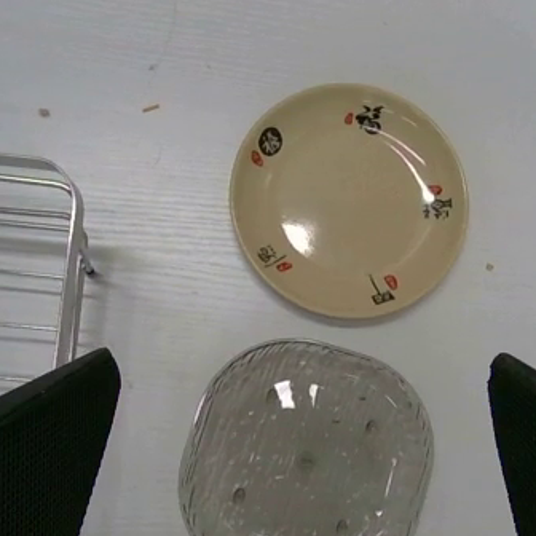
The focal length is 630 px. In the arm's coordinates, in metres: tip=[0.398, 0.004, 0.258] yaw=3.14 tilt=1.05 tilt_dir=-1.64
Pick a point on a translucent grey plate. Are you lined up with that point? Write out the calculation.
Translucent grey plate: at (305, 469)
Going straight down, the gripper lands at: (273, 383)
Error right in the image ≈ 0.020 m
Error up in the image ≈ -0.052 m
Image right, in the arm's axes = (cos(yaw), sin(yaw)) = (cos(3.14), sin(3.14)) = (-1.000, 0.002)
Image up, in the arm's axes = (-sin(yaw), cos(yaw)) = (-0.002, -1.000)
Move = error right × image right + error up × image up = 0.020 × (-1.000, 0.002) + (-0.052) × (-0.002, -1.000) = (-0.020, 0.052) m
New position = tip + move = (0.398, 0.004) + (-0.020, 0.052) = (0.378, 0.056) m
Length of the move = √((-0.020)² + 0.052²) = 0.056 m
Lined up (within 0.02 m)? 0.056 ≥ 0.02, so no
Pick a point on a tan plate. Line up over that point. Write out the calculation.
Tan plate: at (348, 187)
Going straight down, the gripper lands at: (273, 383)
Error right in the image ≈ 0.046 m
Error up in the image ≈ 0.129 m
Image right, in the arm's axes = (cos(yaw), sin(yaw)) = (cos(3.14), sin(3.14)) = (-1.000, 0.002)
Image up, in the arm's axes = (-sin(yaw), cos(yaw)) = (-0.002, -1.000)
Move = error right × image right + error up × image up = 0.046 × (-1.000, 0.002) + 0.129 × (-0.002, -1.000) = (-0.046, -0.129) m
New position = tip + move = (0.398, 0.004) + (-0.046, -0.129) = (0.352, -0.125) m
Length of the move = √((-0.046)² + (-0.129)²) = 0.137 m
Lined up to begin with (within 0.02 m)? 0.137 ≥ 0.02, so no
